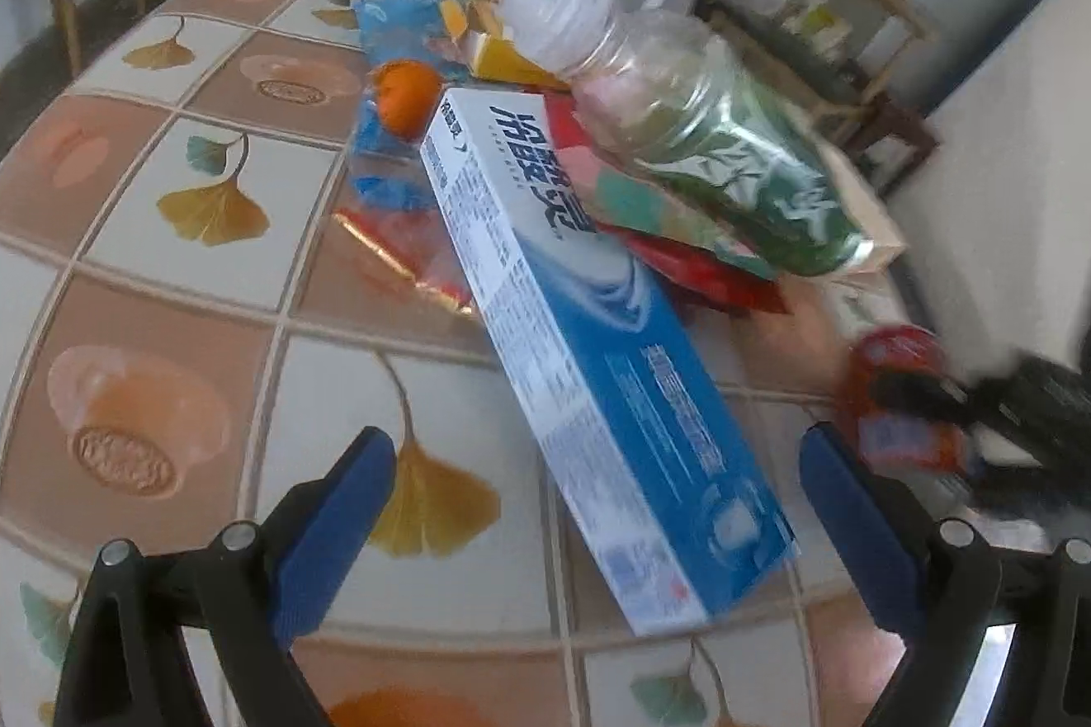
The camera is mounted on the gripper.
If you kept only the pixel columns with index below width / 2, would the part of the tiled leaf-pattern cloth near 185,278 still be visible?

yes

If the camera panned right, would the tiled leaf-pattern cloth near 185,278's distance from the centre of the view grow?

yes

